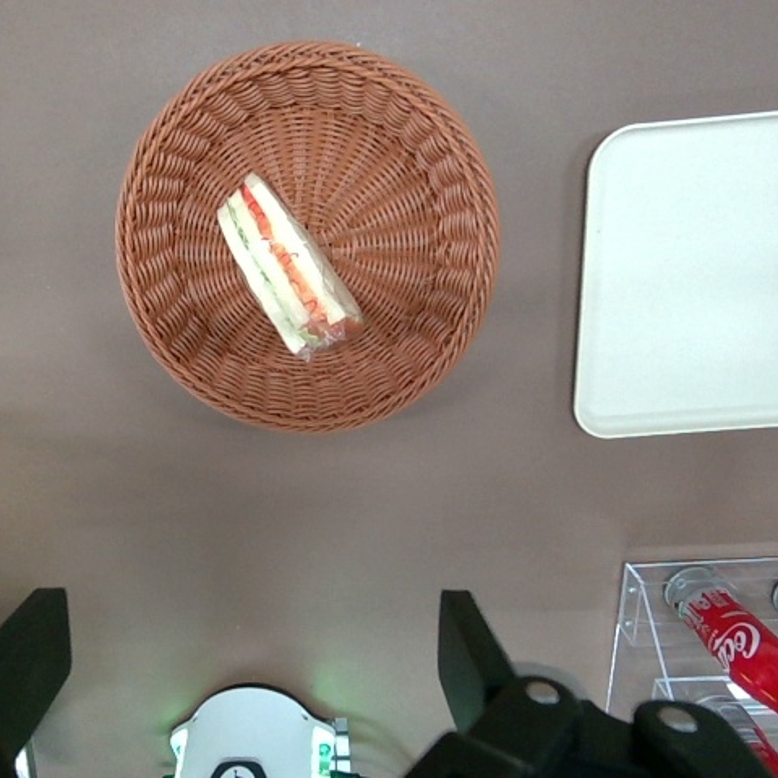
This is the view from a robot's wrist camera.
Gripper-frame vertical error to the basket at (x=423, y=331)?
1.8 inches up
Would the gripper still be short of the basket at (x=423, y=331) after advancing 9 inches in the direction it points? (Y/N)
Y
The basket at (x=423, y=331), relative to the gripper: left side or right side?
Right
